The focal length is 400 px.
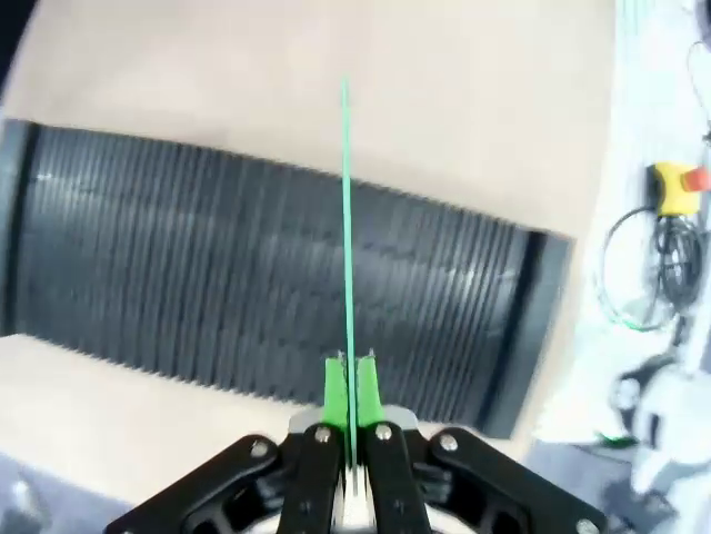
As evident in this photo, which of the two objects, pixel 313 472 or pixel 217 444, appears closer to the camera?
pixel 313 472

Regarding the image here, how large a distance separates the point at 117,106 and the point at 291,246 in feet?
0.630

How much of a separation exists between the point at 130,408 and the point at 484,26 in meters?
0.465

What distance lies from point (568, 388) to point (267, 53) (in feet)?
1.879

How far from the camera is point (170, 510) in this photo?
0.243ft

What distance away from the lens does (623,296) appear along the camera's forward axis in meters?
0.545

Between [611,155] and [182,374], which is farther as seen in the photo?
[611,155]

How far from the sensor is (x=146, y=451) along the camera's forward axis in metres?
0.305

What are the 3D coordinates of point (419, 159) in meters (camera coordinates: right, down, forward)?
(0.053, -0.092, 0.317)

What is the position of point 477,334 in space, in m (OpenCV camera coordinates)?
(0.100, 0.050, 0.317)

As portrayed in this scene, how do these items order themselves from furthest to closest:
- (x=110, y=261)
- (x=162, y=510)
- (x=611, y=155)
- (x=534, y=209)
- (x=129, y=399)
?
(x=611, y=155) > (x=534, y=209) > (x=129, y=399) > (x=110, y=261) > (x=162, y=510)

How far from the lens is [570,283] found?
1.163 ft

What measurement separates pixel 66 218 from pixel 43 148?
0.064 metres

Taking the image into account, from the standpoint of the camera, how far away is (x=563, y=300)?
35.5cm

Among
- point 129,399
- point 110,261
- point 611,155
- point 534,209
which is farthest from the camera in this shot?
point 611,155

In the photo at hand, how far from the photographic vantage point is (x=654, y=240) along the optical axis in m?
0.534

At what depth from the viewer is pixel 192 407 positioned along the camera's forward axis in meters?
0.306

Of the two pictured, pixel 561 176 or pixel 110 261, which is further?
pixel 561 176

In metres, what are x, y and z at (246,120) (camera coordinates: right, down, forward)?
(-0.085, -0.119, 0.292)

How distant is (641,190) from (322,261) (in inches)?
21.93

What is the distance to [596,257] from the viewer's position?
1.732 feet

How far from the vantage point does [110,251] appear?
269 mm

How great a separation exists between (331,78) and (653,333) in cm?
58.2
